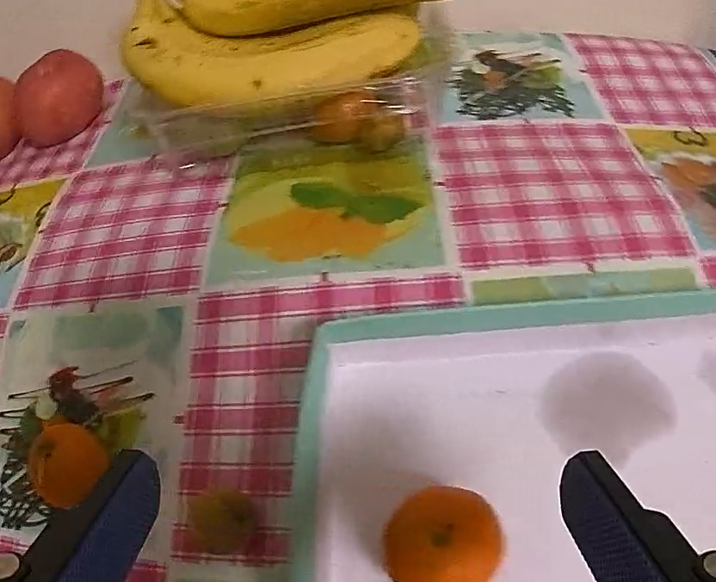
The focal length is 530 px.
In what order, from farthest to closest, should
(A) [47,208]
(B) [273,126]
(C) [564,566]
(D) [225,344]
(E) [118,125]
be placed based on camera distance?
(E) [118,125] > (A) [47,208] > (B) [273,126] > (D) [225,344] > (C) [564,566]

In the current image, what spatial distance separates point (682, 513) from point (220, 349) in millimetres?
208

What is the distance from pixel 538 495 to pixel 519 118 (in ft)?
0.774

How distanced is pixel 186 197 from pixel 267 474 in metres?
0.174

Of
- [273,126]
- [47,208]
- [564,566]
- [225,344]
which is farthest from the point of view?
[47,208]

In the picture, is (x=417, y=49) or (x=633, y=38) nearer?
(x=417, y=49)

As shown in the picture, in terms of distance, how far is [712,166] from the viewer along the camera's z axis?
10.75 inches

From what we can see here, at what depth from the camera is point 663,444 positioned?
0.588 feet

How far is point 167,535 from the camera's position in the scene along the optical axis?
18.6 centimetres

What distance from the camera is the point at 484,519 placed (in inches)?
5.83

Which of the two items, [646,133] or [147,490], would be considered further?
[646,133]

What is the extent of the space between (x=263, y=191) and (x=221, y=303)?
77 mm

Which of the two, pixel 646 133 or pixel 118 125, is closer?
pixel 646 133

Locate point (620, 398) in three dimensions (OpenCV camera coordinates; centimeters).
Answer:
(10.7, 4.3, 19.3)

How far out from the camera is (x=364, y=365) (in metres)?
0.214

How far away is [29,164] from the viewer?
360mm

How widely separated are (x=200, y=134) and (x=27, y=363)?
160 mm

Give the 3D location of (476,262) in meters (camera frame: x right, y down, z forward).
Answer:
(0.054, -0.013, 0.239)

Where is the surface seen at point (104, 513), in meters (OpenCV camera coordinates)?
(-0.045, 0.039, 0.080)

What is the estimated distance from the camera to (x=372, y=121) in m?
0.286

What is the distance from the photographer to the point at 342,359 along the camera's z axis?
0.211 meters

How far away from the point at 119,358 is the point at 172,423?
0.048m

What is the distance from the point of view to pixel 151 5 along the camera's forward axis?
0.264 m
